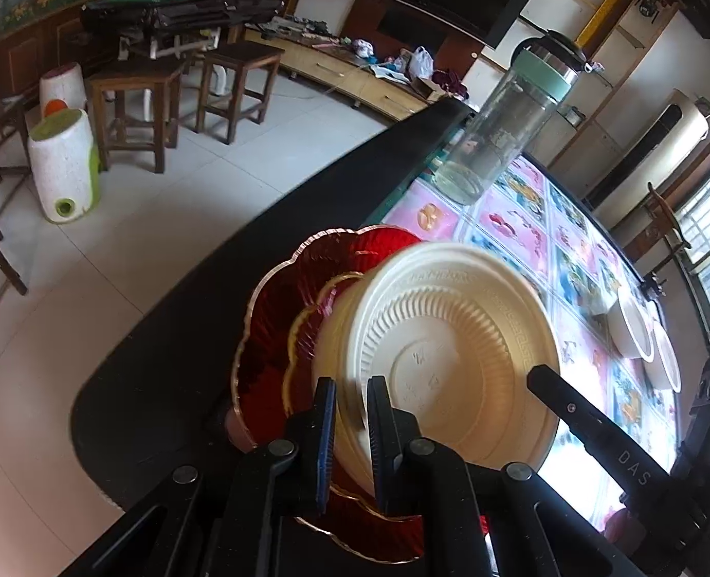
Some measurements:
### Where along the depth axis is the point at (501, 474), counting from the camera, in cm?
6.7 cm

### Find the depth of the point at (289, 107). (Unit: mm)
1762 mm

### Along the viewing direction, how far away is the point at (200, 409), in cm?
14.9 cm

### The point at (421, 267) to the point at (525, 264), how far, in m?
0.264 m

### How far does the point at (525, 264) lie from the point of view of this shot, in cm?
35.7 cm

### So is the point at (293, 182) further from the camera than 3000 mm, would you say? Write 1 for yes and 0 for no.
0

